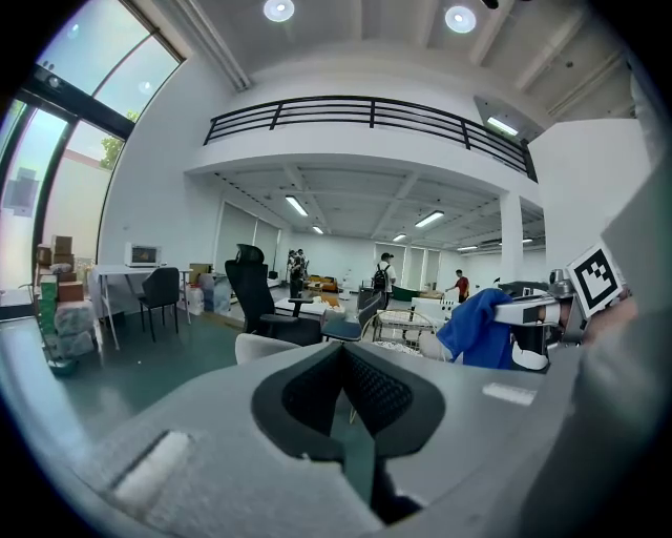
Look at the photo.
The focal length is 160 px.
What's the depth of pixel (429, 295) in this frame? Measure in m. Around 4.765 meters
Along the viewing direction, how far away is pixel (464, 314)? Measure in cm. Around 19.3 centimeters
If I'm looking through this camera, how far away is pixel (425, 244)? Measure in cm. Around 502.0 centimeters
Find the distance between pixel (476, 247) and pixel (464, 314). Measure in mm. Around 6110 millimeters
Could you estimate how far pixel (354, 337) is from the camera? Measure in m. Around 1.273 meters
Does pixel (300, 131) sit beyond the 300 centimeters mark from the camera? No
